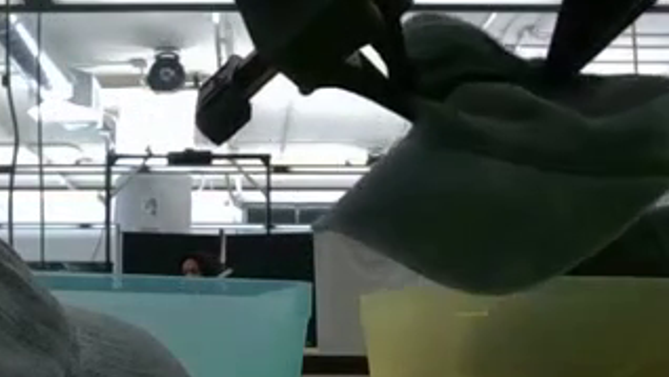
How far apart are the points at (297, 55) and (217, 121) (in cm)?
8.4
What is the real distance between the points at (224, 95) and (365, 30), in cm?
9.5
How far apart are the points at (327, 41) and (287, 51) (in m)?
0.018
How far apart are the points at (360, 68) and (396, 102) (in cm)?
3.1
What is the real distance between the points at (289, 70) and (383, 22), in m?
0.069
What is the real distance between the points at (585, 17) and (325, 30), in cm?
20.1
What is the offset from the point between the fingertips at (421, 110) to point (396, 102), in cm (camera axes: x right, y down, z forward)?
-1.7, -0.2, -1.2
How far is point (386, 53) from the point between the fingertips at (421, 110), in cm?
4.9
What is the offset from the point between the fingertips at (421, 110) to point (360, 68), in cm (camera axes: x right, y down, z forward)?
-4.0, -1.6, -2.8
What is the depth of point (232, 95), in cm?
36.2
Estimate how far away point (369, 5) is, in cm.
29.1
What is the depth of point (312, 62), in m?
0.300
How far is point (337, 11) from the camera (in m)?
0.282
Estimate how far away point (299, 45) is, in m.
0.291
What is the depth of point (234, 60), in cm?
37.8
